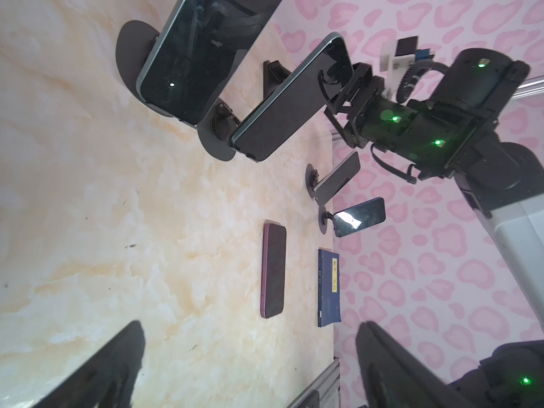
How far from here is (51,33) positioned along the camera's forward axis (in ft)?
0.498

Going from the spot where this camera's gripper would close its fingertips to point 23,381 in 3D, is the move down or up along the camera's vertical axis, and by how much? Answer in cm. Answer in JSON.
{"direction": "down", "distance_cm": 5.3}

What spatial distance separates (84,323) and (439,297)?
81.7cm

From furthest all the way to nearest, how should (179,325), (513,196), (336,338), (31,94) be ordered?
(336,338) > (513,196) > (179,325) > (31,94)

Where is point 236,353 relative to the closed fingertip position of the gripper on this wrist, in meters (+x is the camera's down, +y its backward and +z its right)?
(0.140, -0.214, -0.040)

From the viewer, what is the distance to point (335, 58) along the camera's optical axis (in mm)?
233

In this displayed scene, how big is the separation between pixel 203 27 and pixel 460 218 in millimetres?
806

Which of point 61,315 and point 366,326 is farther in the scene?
point 61,315

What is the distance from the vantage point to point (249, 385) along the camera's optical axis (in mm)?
329

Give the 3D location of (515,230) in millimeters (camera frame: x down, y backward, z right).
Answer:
(27, -277, 263)

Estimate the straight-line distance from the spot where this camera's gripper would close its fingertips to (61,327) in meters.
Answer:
0.150

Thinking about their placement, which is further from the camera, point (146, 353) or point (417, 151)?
point (417, 151)

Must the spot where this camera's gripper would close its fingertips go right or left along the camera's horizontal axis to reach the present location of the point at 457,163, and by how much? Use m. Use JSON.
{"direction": "right", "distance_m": 0.221}

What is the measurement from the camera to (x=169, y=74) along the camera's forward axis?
0.593 ft

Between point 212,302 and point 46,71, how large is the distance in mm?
255

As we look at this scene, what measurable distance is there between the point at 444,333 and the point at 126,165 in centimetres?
83.6

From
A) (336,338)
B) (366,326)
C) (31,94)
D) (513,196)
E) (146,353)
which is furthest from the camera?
(336,338)

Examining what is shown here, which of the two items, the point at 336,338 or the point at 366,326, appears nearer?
the point at 366,326

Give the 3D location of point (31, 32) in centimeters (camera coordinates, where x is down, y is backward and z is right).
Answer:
(-11.1, -14.2, -16.6)

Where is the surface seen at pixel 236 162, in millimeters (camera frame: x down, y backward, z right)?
(-58, -340, -55)

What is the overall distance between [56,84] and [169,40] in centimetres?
8.8

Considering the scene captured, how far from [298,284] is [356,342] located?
1.392 feet

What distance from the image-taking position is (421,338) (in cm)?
68.2

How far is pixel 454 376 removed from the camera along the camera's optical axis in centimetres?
63.7

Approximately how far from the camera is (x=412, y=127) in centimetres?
31.4

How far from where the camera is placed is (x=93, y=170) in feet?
0.559

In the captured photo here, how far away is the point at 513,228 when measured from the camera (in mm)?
277
